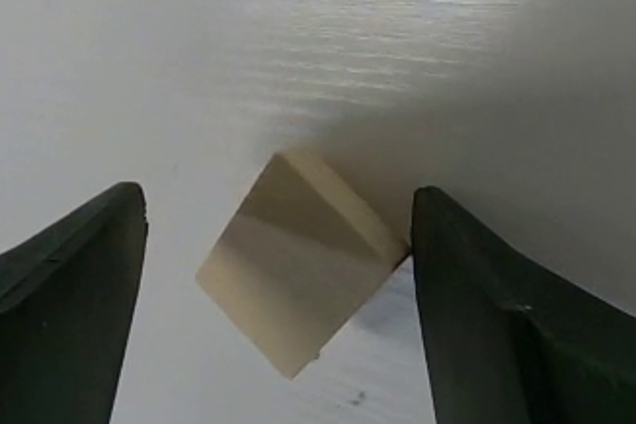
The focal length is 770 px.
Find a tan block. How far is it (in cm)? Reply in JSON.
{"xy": [303, 251], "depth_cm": 14.9}
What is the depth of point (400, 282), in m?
0.158
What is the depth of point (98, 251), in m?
0.118
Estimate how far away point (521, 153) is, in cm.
13.5
